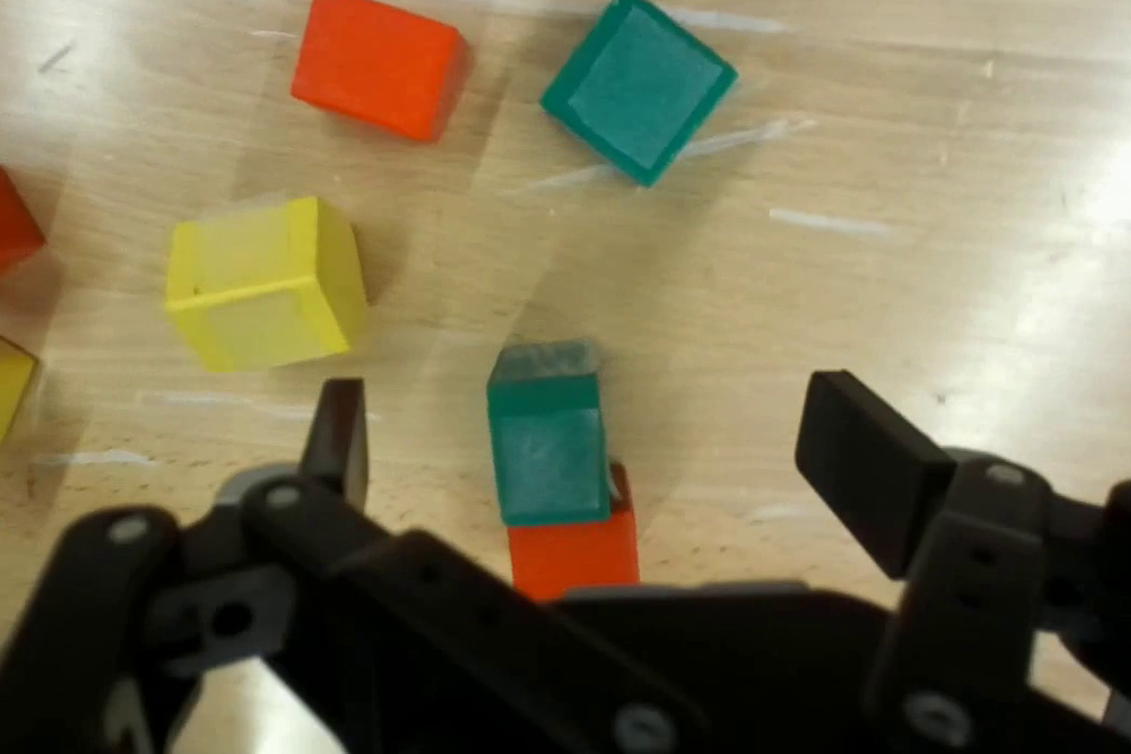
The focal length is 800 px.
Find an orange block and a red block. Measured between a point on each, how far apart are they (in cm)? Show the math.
Orange block: at (378, 63), depth ≈ 20.3 cm
Red block: at (574, 552), depth ≈ 20.7 cm
Offset in the image plane ≈ 13.6 cm
Depth offset = 20.7 - 20.3 = 0.4 cm
Distance = sqrt(offset in the image plane^2 + depth offset^2) = sqrt(13.6^2 + 0.4^2) = 13.6 cm
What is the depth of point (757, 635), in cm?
8.7
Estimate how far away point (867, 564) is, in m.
0.233
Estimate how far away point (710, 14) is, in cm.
21.4
